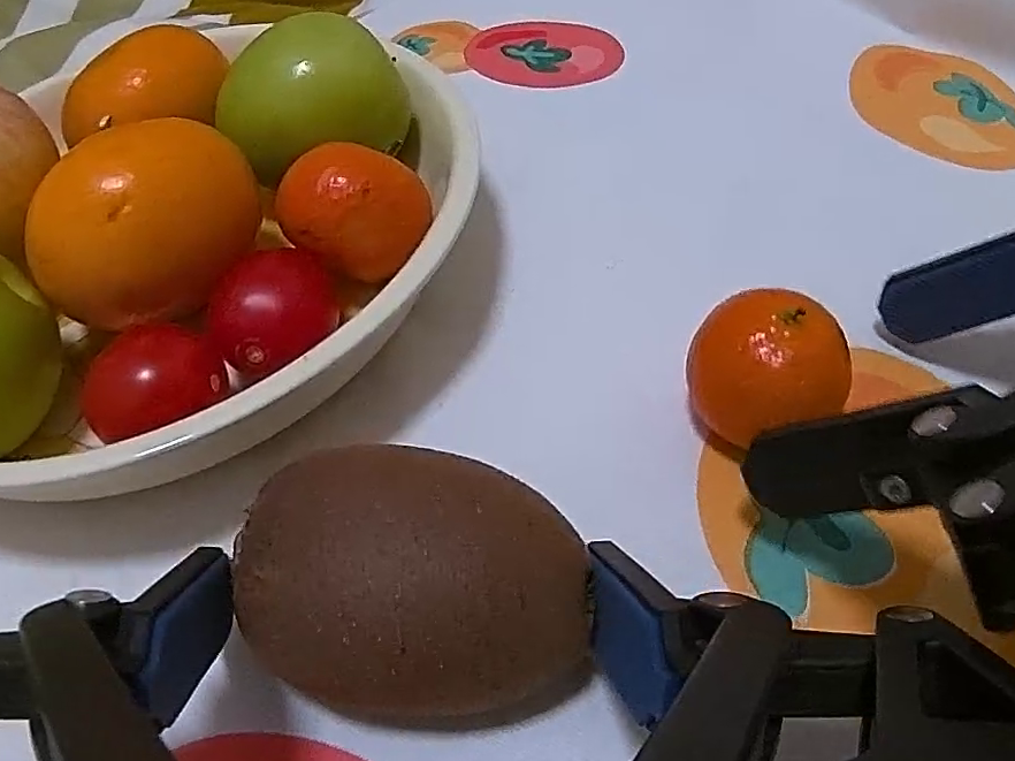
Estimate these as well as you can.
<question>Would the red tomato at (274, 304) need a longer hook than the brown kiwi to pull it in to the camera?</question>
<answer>yes</answer>
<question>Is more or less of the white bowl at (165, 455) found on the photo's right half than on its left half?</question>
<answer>less</answer>
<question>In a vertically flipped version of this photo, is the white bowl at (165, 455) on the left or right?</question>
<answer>left</answer>
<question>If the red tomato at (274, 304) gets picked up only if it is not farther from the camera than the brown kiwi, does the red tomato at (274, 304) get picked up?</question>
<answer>no</answer>
